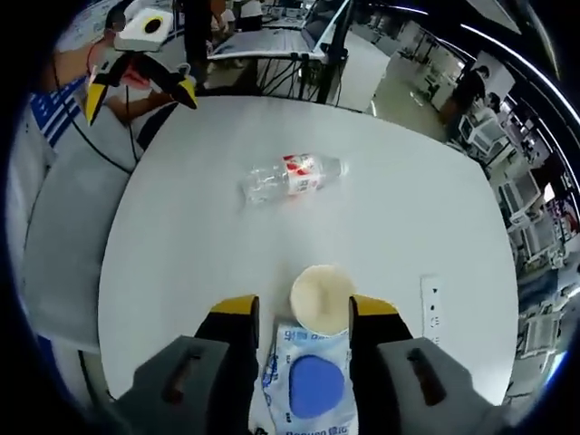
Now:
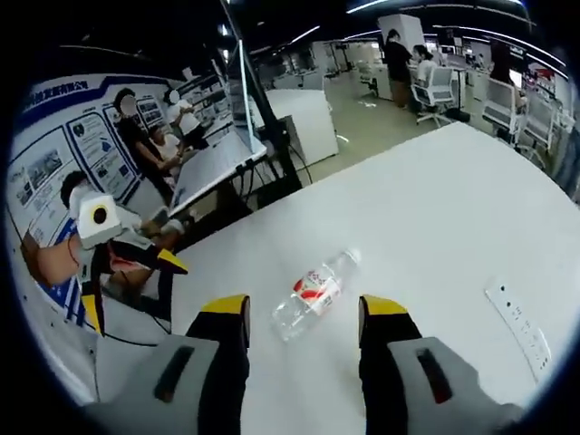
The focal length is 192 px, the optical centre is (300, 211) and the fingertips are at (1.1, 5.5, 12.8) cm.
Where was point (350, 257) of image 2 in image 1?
[340, 166]
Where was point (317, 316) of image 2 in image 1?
[287, 195]
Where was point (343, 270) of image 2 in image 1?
[329, 171]
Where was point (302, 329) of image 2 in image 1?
[266, 197]
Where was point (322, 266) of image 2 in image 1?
[315, 156]
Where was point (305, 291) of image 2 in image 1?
[292, 163]
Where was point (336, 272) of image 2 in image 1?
[323, 168]
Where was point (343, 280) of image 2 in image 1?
[325, 178]
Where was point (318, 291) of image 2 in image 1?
[302, 169]
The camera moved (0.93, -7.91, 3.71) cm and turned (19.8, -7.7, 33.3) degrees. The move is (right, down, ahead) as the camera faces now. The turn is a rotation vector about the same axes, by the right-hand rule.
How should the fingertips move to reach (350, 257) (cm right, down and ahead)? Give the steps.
Match in image 1: (340, 166)
Lens distortion: too large to triangulate
Estimated depth ≈ 27.4 cm
Right of the camera ≈ 7.5 cm
Down from the camera ≈ 6.9 cm
From the fingertips = (right, down, depth) - fingertips = (7.5, 6.9, 27.4) - (1.1, 5.5, 12.8) = (6.4, 1.4, 14.6) cm
Between the fingers? no
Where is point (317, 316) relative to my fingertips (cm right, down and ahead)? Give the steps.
Match in image 1: (287, 195)
Lens distortion: too large to triangulate
Estimated depth ≈ 24.3 cm
Right of the camera ≈ 2.5 cm
Down from the camera ≈ 15.1 cm
From the fingertips = (right, down, depth) - fingertips = (2.5, 15.1, 24.3) - (1.1, 5.5, 12.8) = (1.4, 9.6, 11.5) cm
Between the fingers? no
